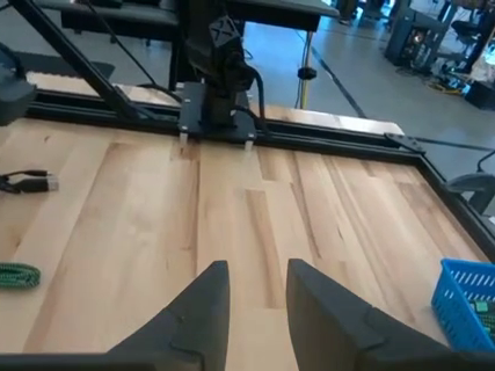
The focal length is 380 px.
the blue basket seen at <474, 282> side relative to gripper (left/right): right
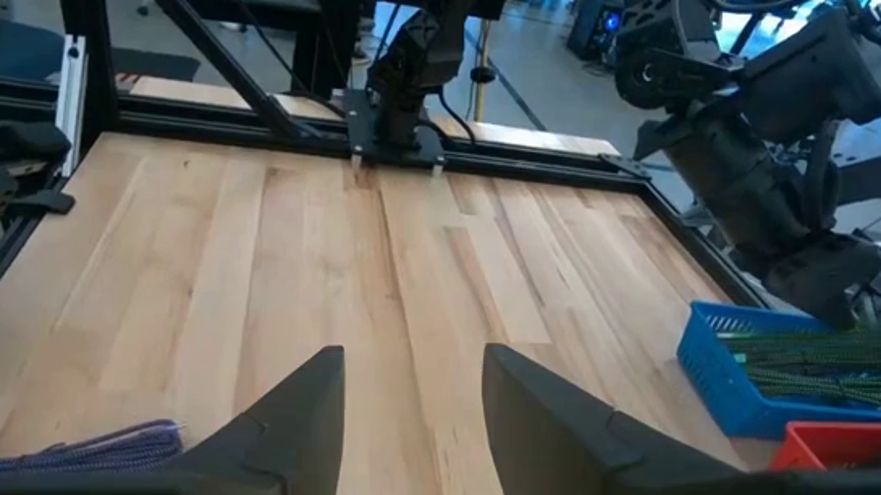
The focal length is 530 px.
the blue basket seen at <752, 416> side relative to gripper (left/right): right
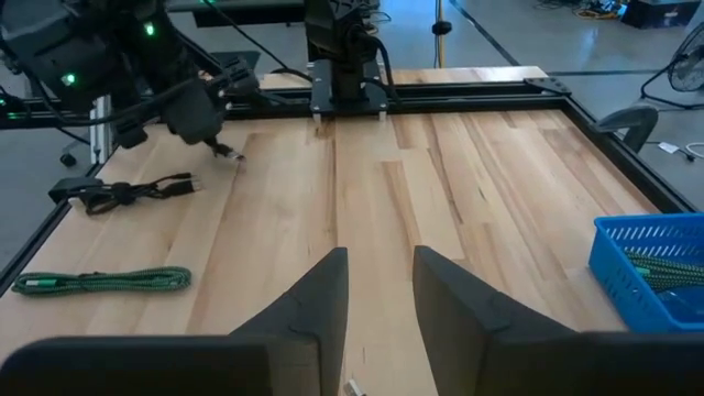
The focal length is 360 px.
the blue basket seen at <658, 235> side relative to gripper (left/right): right
